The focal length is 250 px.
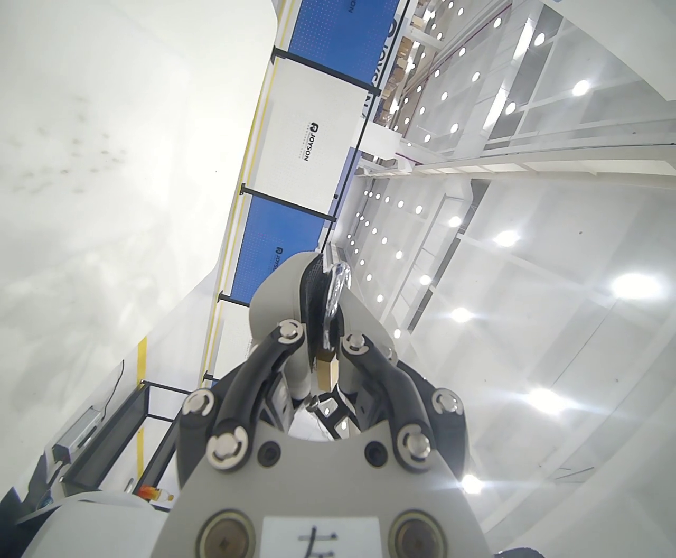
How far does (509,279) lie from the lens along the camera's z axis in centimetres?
690.8

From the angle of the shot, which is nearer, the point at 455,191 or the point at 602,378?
the point at 602,378

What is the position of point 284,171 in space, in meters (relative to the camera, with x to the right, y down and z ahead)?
(-0.520, -1.271, 2.931)

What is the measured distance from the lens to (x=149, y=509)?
407mm

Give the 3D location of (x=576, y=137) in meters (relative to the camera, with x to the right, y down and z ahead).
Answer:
(6.222, -3.591, 5.807)

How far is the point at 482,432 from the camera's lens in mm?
6485

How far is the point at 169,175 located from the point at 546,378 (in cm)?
775.0

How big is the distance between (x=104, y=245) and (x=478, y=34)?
14.565m

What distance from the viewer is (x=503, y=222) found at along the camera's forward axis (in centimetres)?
747.7

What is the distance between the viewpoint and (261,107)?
2.655m

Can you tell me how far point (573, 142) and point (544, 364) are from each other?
5.367m

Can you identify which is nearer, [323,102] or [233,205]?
[323,102]

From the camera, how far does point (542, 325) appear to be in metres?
5.865

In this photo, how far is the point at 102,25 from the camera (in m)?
0.154

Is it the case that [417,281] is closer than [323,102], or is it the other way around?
[323,102]

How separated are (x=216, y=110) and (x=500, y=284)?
8.459 metres

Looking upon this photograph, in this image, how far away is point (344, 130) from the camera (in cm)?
273.5
